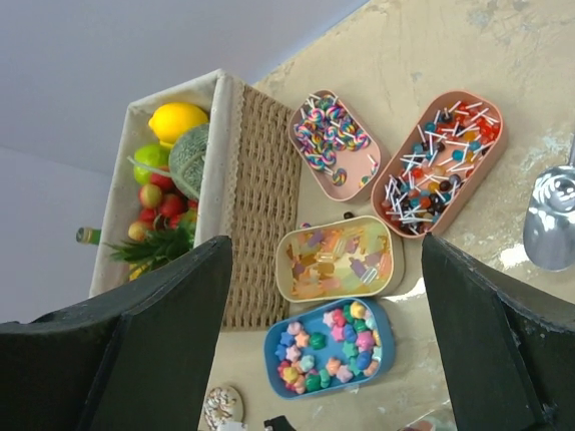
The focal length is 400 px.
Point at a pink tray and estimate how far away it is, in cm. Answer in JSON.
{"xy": [331, 140], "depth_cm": 60.0}
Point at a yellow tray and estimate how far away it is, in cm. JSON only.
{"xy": [337, 259], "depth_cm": 56.5}
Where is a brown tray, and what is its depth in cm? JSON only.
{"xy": [436, 165], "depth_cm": 50.7}
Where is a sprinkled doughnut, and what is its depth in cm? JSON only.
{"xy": [222, 406], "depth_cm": 59.7}
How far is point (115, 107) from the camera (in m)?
0.784
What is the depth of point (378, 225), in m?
0.531
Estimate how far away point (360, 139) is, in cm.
58.0
